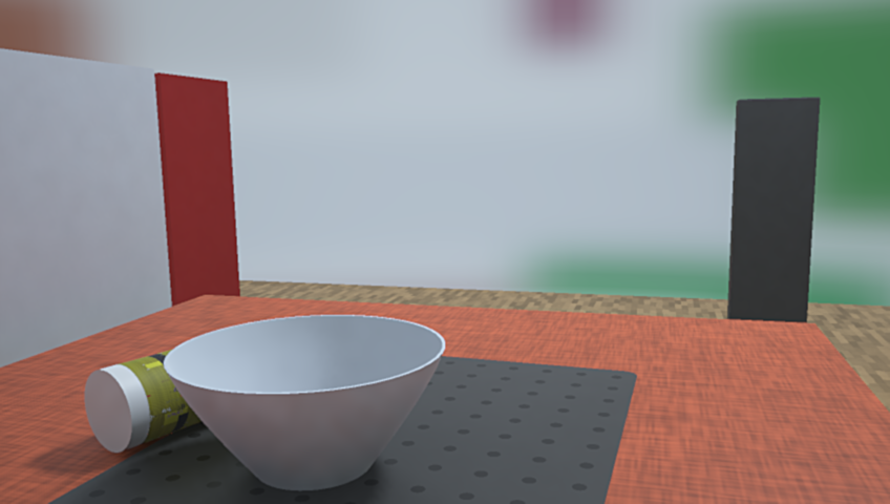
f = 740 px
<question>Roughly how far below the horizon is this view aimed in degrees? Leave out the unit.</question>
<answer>9</answer>
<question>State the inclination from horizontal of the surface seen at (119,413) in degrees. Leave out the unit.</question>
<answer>90</answer>
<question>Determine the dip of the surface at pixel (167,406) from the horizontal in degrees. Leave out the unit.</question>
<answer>89</answer>
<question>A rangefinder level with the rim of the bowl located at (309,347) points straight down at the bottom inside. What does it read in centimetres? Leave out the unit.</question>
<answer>8</answer>
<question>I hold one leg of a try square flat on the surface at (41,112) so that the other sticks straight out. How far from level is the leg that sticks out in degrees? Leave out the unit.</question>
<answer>0</answer>
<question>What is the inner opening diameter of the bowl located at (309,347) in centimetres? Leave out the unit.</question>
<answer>19</answer>
